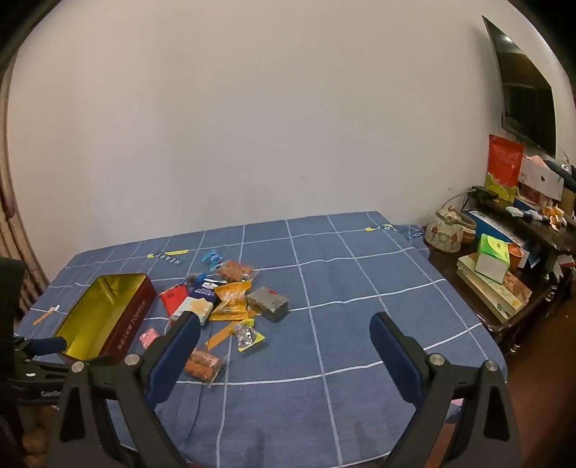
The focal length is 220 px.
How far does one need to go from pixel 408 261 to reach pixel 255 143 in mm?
483

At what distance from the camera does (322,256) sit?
1.575ft

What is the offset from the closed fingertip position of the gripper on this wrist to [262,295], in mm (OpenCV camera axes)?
(-35, 38, 221)

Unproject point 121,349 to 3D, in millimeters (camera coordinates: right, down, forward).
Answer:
(-265, 165, 262)

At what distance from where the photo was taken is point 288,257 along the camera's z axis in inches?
19.29

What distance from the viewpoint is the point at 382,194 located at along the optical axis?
0.645 meters

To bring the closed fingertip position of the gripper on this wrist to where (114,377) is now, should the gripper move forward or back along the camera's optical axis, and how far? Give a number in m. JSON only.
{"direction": "back", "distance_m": 0.079}

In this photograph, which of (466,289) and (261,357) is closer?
(261,357)

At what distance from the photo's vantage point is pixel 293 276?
0.427m

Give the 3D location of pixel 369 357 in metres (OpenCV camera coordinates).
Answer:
(0.114, 0.144, 0.255)

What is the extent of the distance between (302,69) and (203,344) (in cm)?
67.2

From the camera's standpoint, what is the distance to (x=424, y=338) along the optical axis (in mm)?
262

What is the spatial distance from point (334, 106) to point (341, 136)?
92 millimetres

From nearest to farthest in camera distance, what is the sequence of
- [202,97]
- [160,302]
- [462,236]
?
[160,302] → [202,97] → [462,236]

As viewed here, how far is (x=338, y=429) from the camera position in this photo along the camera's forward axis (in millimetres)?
175

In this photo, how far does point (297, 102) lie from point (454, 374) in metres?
0.630

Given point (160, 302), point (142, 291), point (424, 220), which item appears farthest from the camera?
point (424, 220)

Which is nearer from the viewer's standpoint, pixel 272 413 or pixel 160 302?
pixel 272 413

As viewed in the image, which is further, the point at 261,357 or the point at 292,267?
the point at 292,267

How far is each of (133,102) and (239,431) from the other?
2.577ft

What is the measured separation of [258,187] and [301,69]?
0.369 meters

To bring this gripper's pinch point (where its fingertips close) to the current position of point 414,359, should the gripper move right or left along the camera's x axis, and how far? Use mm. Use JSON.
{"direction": "right", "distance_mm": 47}

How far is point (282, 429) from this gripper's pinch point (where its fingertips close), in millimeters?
170

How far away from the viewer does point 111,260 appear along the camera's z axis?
55.5 cm

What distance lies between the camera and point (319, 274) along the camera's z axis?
1.401 feet

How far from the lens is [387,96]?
49.3cm

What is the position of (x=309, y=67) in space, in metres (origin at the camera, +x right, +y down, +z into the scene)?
(0.070, -0.496, 0.449)
